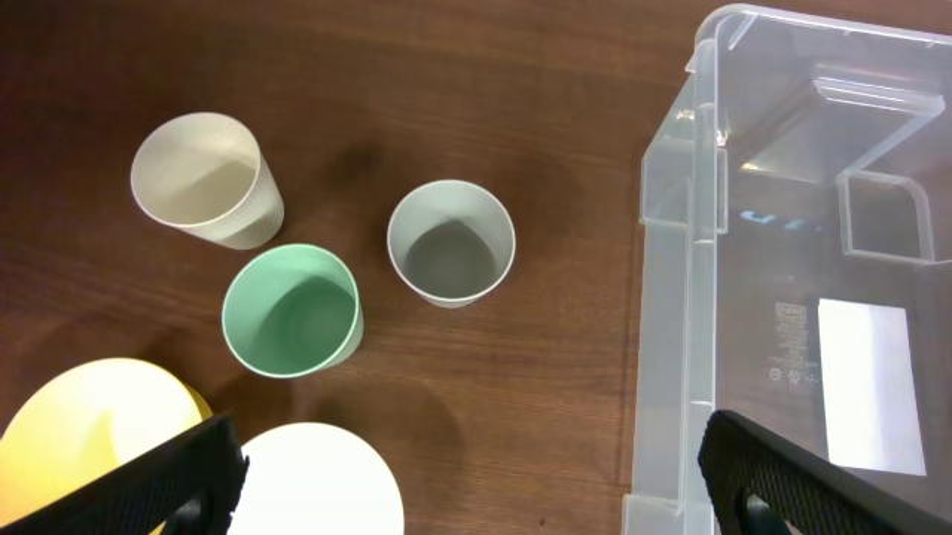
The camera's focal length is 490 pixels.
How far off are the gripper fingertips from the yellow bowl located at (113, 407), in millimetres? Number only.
347

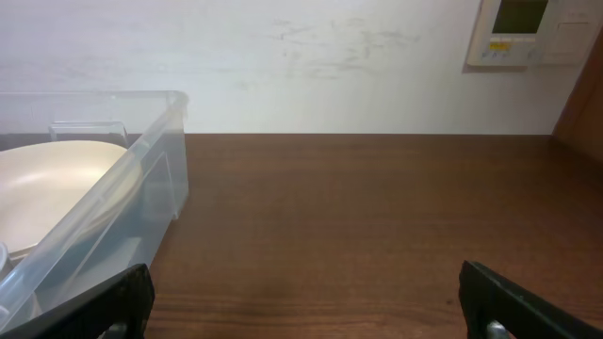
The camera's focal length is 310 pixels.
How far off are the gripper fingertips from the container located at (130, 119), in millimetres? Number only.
376

